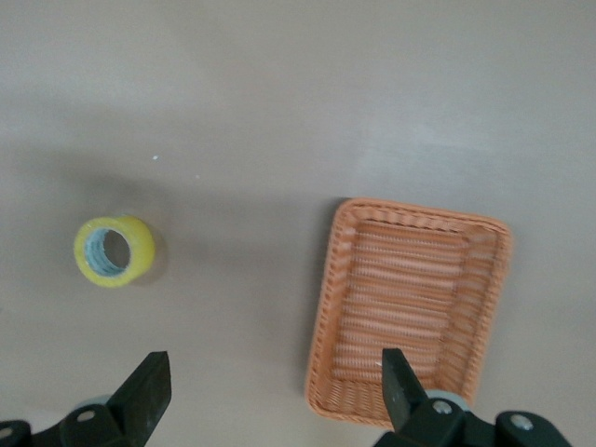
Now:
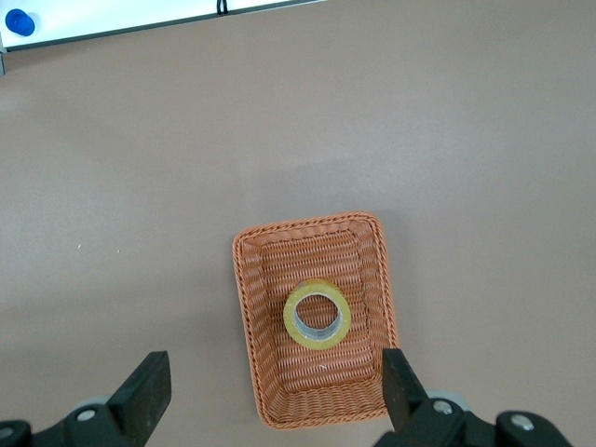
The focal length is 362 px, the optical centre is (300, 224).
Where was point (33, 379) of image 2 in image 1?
[71, 284]
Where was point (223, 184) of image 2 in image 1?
[339, 138]
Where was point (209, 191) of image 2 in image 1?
[321, 141]
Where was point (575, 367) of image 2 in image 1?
out of view
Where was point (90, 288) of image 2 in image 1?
[156, 207]
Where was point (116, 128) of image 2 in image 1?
[236, 33]
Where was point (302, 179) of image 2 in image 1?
[430, 160]
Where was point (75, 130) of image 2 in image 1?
[187, 22]
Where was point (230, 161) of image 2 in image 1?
[356, 114]
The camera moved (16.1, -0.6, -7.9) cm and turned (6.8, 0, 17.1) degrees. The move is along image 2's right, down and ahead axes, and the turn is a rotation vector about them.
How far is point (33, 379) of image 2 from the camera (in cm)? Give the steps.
Same point in image 1: (71, 284)
Lens distortion: small
With the camera's turn undone = (71, 284) rotated by (-6.8, 0, -17.1) degrees = (97, 397)
Parallax in x = 97 - 33 = 64 px
Pixels from centre = 97 - 300 = -203 px
Depth = (focal length × move right - pixels from centre × move ahead) / parallax = (362 × 16.1 - (-203) × (-7.9)) / 64 = (5828.2 - 1603.7) / 64 = 4224.5 / 64 = 66.0 cm
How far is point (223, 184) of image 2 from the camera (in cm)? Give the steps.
Same point in image 1: (339, 138)
Lens distortion: small
With the camera's turn undone = (339, 138) rotated by (-6.8, 0, -17.1) degrees = (318, 174)
Parallax in x = 318 - 223 = 95 px
Pixels from centre = 318 - 300 = 18 px
Depth = (focal length × move right - pixels from centre × move ahead) / parallax = (362 × 16.1 - 18 × (-7.9)) / 95 = (5828.2 - (-142.2)) / 95 = 5970.4 / 95 = 62.8 cm
